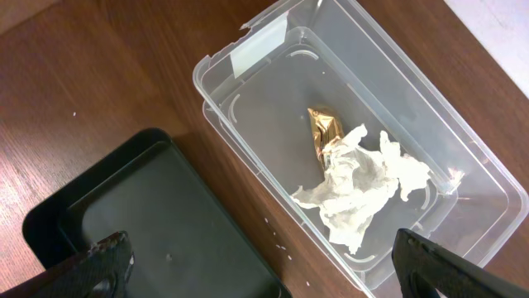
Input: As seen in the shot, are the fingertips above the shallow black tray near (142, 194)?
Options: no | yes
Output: no
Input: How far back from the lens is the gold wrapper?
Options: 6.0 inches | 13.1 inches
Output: 13.1 inches
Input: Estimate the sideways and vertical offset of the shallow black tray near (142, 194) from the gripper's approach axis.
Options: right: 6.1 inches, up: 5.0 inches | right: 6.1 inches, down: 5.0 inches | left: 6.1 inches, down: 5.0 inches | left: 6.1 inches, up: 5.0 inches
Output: left: 6.1 inches, down: 5.0 inches
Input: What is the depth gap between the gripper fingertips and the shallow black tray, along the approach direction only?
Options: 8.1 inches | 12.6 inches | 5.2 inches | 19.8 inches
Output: 8.1 inches
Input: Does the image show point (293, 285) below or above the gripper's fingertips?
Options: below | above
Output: below
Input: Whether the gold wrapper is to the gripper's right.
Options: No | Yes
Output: Yes
